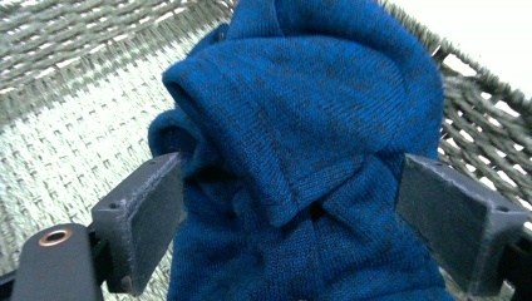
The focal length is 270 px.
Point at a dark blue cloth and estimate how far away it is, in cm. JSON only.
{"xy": [305, 85], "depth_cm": 11.2}
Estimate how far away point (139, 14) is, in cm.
25.1
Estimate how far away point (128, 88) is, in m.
0.238
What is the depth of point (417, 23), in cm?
12.5
